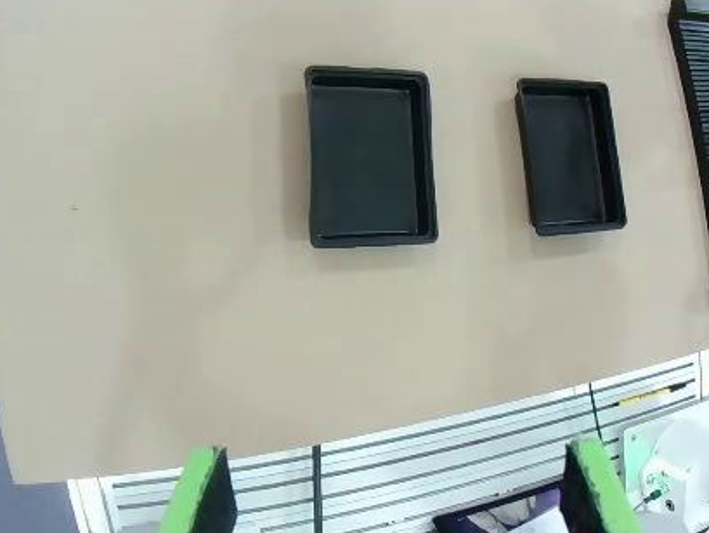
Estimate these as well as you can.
- Tell me if the trays would slide into a 0.21 metres opening without touching the sides.
- yes
- how long is the thing, the trays
(Unit: m)
- around 0.190 metres
- What is the depth value of the trays? (Unit: m)
- around 0.672 metres
